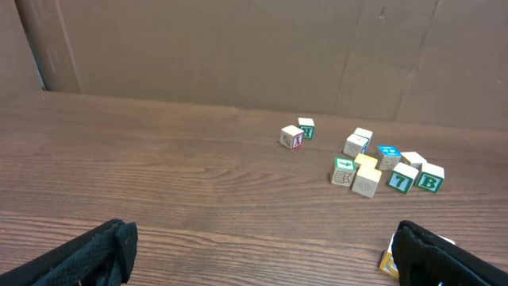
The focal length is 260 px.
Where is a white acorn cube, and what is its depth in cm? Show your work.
Pixel: (291, 133)
Opposite edges: (280, 135), (302, 139)
Apparent span = sqrt((302 - 280)^2 + (139 - 135)^2) = 22 px
True span ≈ 4.0 cm
Distance from the camera = focal length * true span / apparent span = 260 * 4.0 / 22 = 47.3 cm
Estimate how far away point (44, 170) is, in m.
0.368
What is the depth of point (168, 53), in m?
0.583
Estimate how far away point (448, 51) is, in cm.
53.2
